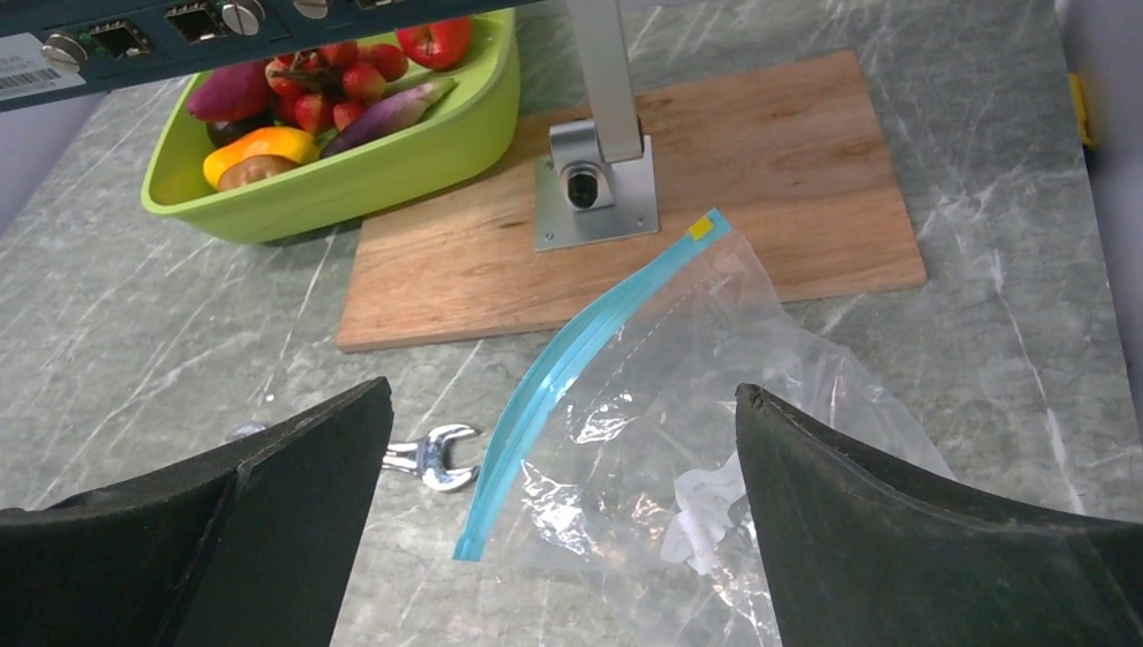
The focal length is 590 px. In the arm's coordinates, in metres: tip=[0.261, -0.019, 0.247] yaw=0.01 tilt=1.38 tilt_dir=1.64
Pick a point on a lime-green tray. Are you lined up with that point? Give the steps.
Lime-green tray: pixel (426, 158)
Spot straight below the gripper: (667, 523)
Error right in the image ~ -0.172 m
Error up in the image ~ 0.282 m
Image right, in the arm's axes = (cos(yaw), sin(yaw)) = (cos(0.01), sin(0.01)) = (1.000, 0.010)
Image up, in the arm's axes = (-sin(yaw), cos(yaw)) = (-0.010, 1.000)
Move = error right * image right + error up * image up = -0.172 * (1.000, 0.010) + 0.282 * (-0.010, 1.000) = (-0.175, 0.280) m
Goal = tip + move = (0.261, -0.019) + (-0.175, 0.280) = (0.086, 0.261) m
Length of the move = sqrt((-0.175)**2 + 0.280**2) = 0.330 m
Lined up (within 0.02 m)? 0.330 >= 0.02, so no
